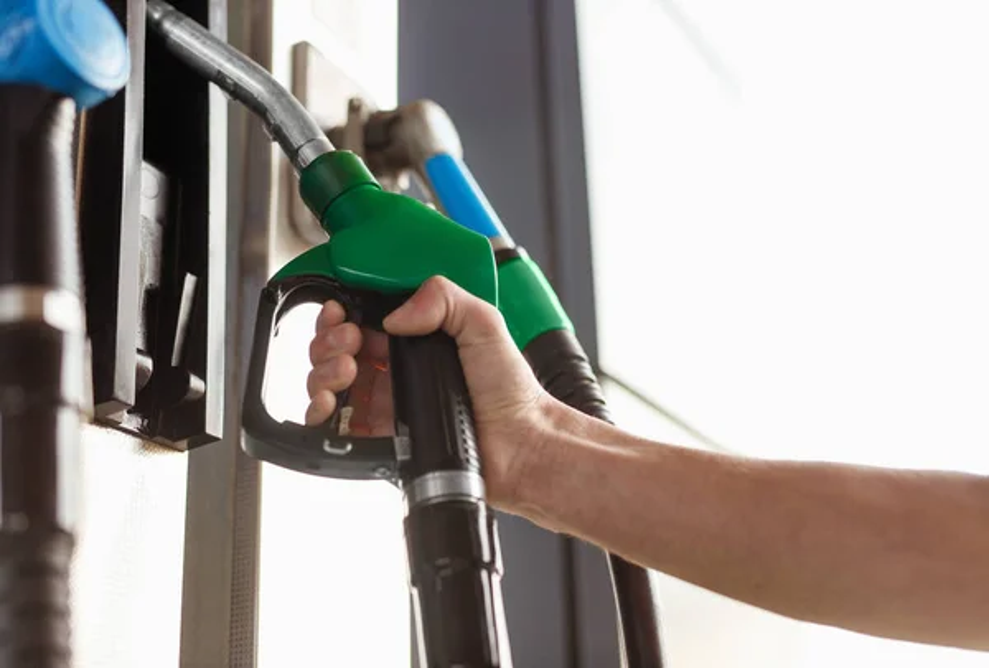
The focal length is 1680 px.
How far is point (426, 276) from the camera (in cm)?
118.0
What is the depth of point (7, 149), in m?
0.95
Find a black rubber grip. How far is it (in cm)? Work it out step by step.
Position in the image: (432, 406)
Edges: (417, 337), (447, 469)
Size in the image = √((447 − 417)² + (469 − 337)²) = 135 px
Actual size ≈ 8.8 cm
Distance from the camera = focal length × actual size ÷ size in the image = 1680 × 8.8 ÷ 135 = 109.5 cm
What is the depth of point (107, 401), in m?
1.19
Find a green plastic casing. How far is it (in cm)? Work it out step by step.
Position in the image: (384, 236)
Edges: (302, 198), (496, 281)
Size in the image = √((496 − 302)² + (281 − 198)²) = 211 px
Actual size ≈ 15.1 cm
Distance from the camera = focal length × actual size ÷ size in the image = 1680 × 15.1 ÷ 211 = 120.2 cm
